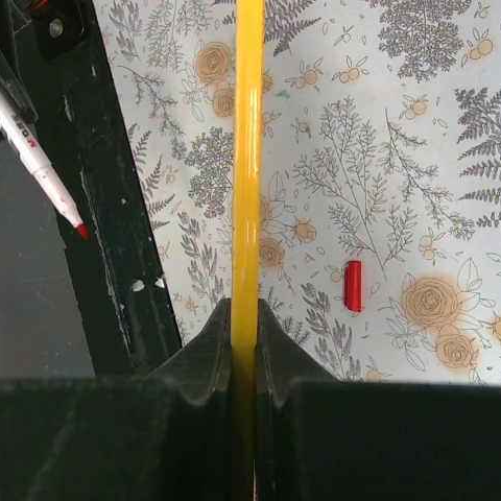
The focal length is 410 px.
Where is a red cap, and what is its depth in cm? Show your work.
Pixel: (354, 266)
Opposite edges: (352, 260), (352, 310)
Span in pixels = 310 - 260 = 50 px
Real span ≈ 4.1 cm
Depth = focal length * real span / span in pixels = 410 * 4.1 / 50 = 33.6 cm
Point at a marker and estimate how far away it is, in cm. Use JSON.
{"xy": [13, 127], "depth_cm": 17.3}
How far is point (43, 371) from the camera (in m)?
0.49
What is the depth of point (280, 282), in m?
0.37
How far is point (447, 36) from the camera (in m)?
0.31
